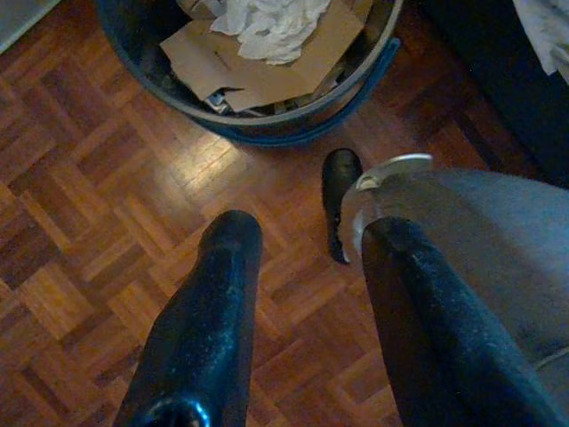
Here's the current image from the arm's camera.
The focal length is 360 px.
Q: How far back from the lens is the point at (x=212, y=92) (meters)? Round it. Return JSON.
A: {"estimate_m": 0.42}
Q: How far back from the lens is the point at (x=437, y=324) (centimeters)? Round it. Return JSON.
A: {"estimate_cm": 6}
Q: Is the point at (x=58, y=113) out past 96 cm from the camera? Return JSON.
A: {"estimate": false}
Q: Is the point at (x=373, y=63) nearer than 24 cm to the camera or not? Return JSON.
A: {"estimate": false}
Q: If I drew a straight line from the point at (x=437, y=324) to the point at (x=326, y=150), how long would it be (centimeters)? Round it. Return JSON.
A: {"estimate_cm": 58}
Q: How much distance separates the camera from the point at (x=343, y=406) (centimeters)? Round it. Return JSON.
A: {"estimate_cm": 66}
